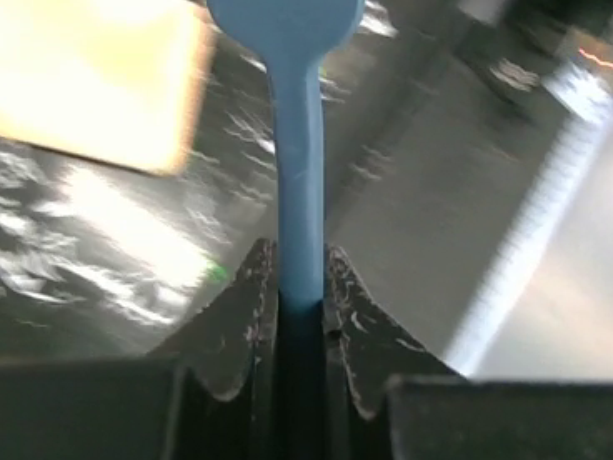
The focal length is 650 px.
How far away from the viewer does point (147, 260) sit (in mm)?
338

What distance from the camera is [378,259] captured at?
1.277 feet

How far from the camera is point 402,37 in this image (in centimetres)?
40.4

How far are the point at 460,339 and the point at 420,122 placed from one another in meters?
0.14

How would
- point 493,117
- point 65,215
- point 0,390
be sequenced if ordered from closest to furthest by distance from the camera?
point 0,390, point 65,215, point 493,117

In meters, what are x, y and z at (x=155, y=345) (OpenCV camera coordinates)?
(-0.020, 0.015, 0.087)

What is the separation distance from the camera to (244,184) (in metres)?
0.36

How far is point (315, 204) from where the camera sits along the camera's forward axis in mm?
105

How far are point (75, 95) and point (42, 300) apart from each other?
0.10m

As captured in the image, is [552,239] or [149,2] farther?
[552,239]

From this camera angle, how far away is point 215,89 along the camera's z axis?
1.164 ft

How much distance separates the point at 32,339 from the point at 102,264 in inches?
1.85

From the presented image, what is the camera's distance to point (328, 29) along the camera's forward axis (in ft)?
0.31

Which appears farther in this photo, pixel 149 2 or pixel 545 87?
pixel 545 87

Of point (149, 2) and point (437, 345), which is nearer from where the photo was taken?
point (437, 345)

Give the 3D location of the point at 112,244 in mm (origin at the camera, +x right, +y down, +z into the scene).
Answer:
(-98, 7, 332)

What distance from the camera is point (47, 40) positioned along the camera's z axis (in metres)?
0.30

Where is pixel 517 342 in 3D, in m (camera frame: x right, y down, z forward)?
(0.138, 0.073, 0.430)

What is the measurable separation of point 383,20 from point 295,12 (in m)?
0.32

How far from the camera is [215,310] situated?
0.10 meters

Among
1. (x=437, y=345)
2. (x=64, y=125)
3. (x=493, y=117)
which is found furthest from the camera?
(x=493, y=117)

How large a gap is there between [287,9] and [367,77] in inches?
12.07

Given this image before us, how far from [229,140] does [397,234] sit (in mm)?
117
